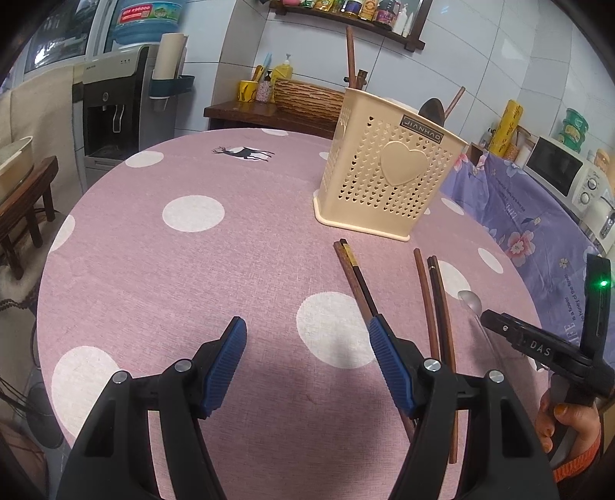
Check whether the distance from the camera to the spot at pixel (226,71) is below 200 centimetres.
Yes

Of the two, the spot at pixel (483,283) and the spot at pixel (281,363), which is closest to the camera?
The spot at pixel (281,363)

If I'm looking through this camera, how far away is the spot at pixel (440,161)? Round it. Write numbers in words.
Twenty-two centimetres

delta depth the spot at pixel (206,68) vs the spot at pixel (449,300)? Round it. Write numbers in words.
Thirty-seven centimetres

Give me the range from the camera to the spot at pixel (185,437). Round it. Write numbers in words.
Four centimetres

